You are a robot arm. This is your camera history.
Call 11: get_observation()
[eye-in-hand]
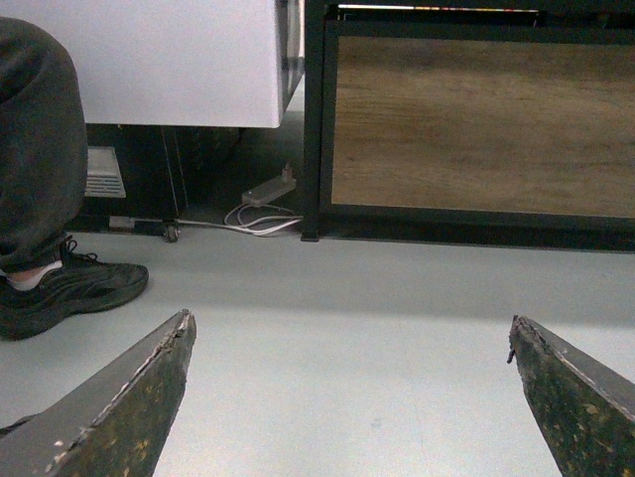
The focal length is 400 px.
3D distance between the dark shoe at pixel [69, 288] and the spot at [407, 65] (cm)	85.8
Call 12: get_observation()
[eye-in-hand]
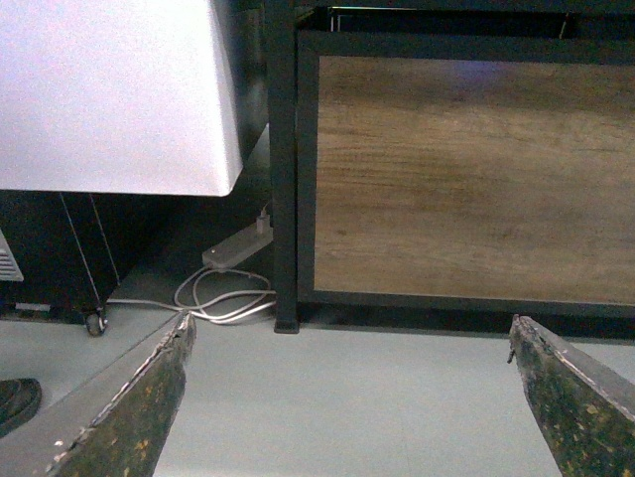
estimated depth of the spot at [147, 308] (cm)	85.8
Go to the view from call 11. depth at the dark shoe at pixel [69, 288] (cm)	82.7
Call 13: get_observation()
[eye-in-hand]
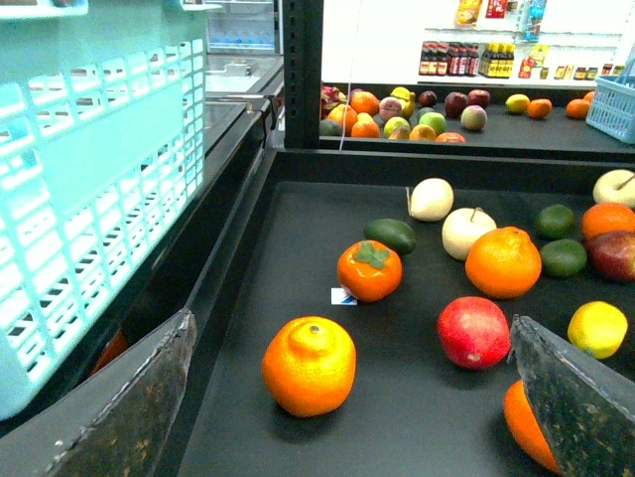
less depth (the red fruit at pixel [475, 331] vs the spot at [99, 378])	spot at [99, 378]
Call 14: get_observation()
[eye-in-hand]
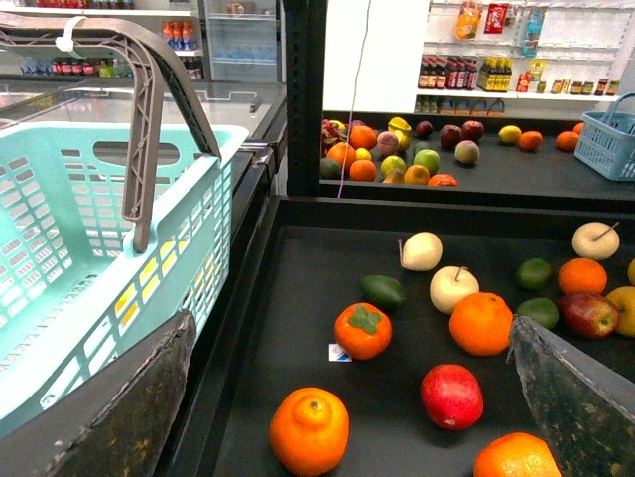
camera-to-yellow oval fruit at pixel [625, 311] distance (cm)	65.1
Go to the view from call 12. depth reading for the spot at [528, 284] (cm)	70.6
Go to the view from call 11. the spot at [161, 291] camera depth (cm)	89.5
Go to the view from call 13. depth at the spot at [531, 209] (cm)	84.3
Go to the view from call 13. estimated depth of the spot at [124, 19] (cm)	28.0
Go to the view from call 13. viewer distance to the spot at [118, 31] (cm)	27.5
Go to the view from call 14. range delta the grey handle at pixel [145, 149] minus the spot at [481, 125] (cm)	-128.6
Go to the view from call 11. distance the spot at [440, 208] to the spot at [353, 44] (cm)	44.6
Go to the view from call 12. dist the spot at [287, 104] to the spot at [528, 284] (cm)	52.2
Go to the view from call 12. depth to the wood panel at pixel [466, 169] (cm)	59.6
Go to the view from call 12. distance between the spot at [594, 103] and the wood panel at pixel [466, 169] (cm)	18.4
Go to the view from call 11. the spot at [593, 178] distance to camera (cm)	95.6
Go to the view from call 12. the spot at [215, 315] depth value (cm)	84.3
